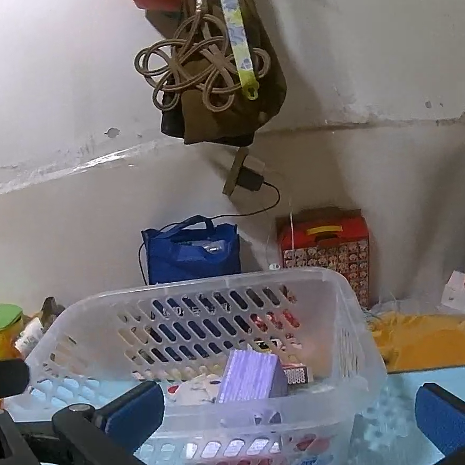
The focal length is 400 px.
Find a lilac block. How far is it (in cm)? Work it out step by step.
Pixel: (251, 377)
Opposite edges: (222, 377), (282, 371)
Size in the image = √((282 - 222)² + (377 - 371)²) = 60 px
True size ≈ 4.2 cm
Depth = focal length · true size / size in the image = 400 · 4.2 / 60 = 28.0 cm
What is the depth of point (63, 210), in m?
0.952
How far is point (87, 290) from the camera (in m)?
1.059
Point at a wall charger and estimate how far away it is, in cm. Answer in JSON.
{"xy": [251, 179], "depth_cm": 100.0}
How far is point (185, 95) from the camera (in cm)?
72.3
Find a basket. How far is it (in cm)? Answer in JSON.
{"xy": [211, 362], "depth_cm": 40.5}
